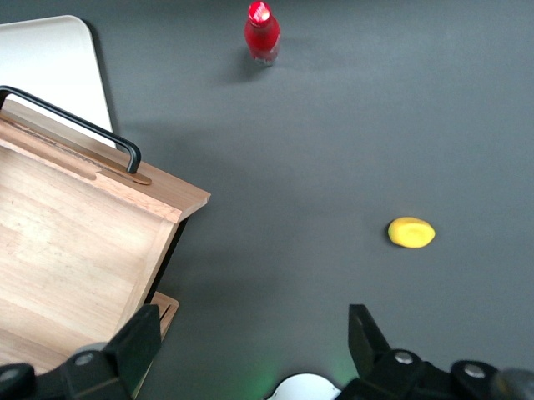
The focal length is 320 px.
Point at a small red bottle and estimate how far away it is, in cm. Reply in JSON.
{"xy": [262, 28], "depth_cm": 41.3}
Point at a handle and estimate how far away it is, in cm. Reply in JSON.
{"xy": [6, 91], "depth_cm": 33.8}
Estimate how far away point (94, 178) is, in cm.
32.0
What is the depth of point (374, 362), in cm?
10.3
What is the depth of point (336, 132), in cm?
60.2
